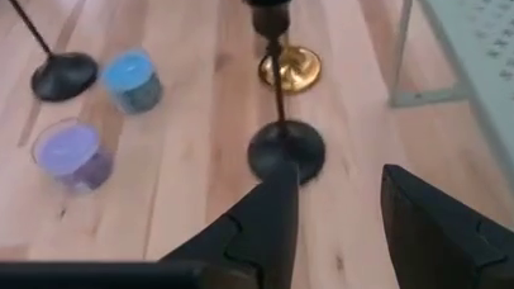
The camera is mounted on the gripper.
1. I'm aiming for the black holder @ (284, 138): left or right from here?
1) right
2) left
2
2. Give the depth of the black holder @ (284, 138) relative to the camera.
1) 17.6 centimeters
2) 4.3 centimeters
3) 35.5 centimeters
4) 8.7 centimeters
3
